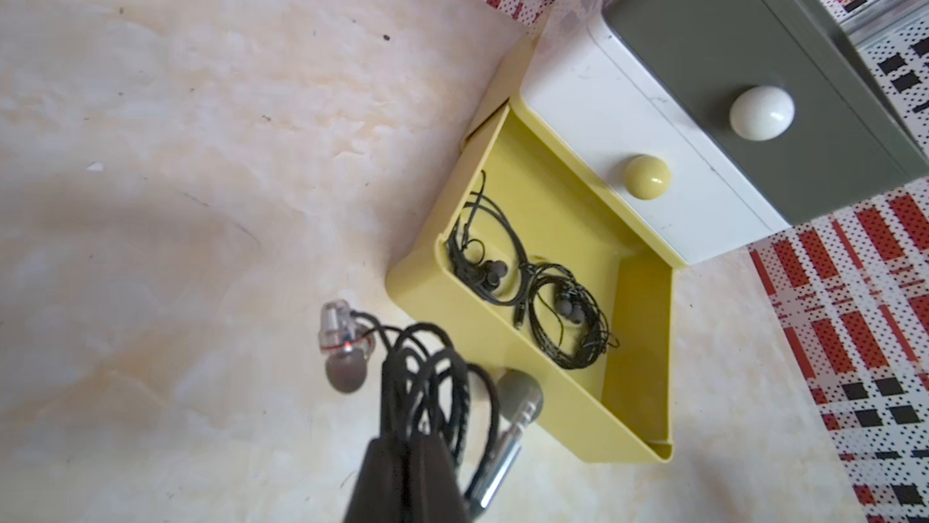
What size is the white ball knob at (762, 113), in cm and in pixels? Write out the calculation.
True span ≈ 2.9 cm
Edges: (762, 86), (762, 140)
Span in pixels = 140 − 86 = 54 px
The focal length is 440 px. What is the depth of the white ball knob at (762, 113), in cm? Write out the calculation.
Depth = focal length × true span / span in pixels = 440 × 2.9 / 54 = 23.6 cm
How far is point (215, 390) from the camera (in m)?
0.20
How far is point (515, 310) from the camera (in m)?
0.33
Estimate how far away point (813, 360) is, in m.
0.61
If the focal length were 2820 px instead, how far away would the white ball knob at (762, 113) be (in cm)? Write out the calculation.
Depth = focal length × true span / span in pixels = 2820 × 2.9 / 54 = 151.4 cm
